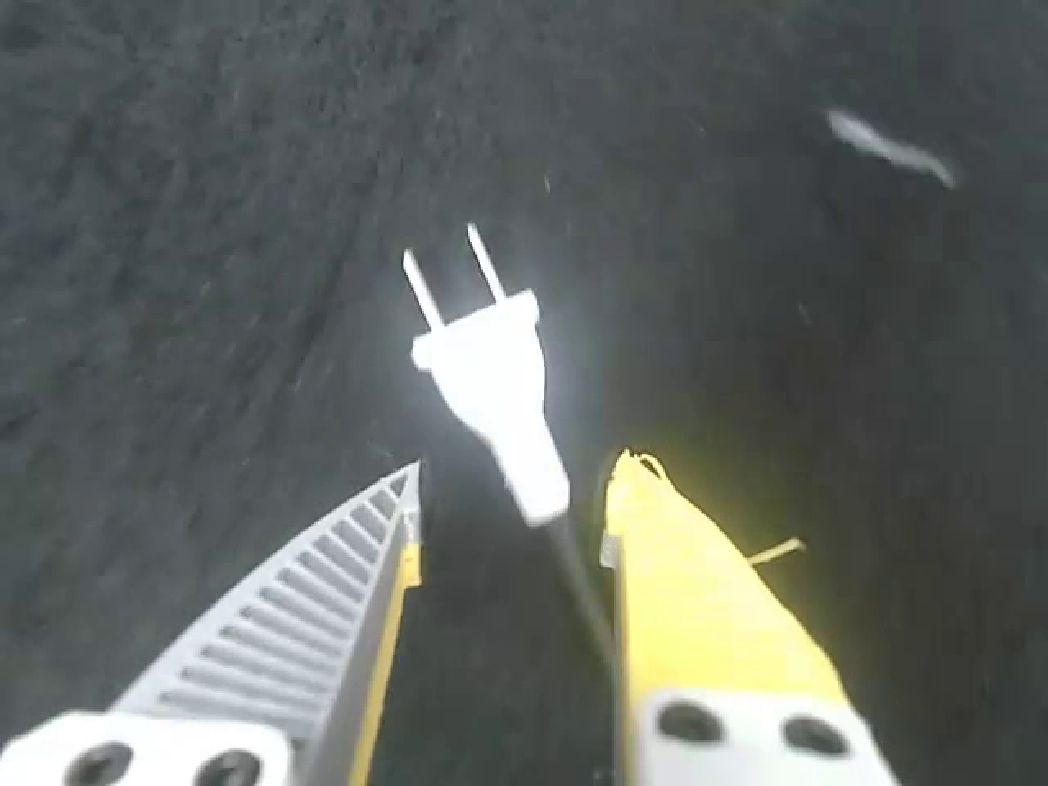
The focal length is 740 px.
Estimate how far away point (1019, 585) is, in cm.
15.3
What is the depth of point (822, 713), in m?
0.075
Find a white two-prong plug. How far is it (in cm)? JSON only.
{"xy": [493, 369], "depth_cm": 13.5}
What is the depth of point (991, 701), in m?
0.155
